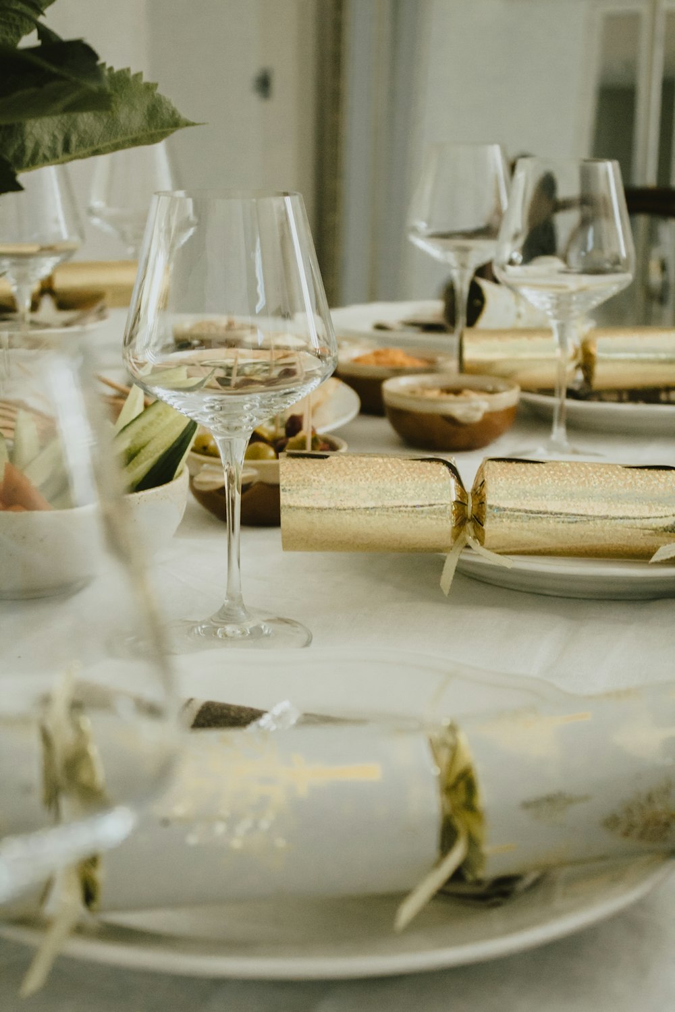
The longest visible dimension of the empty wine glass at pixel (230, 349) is 22 centimeters.
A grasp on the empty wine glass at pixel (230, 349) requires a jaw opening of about 10 centimeters.
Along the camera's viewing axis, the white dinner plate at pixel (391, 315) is 171 centimeters out.
